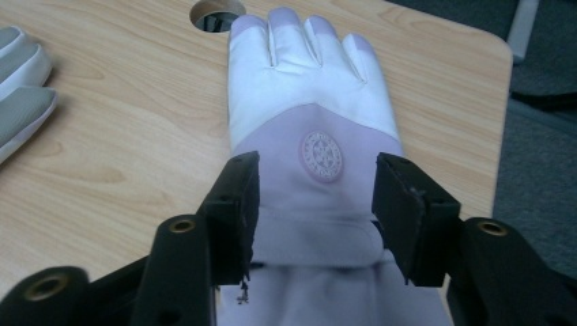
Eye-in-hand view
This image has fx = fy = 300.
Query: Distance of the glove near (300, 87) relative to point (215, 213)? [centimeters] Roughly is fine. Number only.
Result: 12
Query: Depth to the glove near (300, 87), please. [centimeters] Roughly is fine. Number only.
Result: 18
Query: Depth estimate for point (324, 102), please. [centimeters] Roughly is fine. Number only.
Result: 18
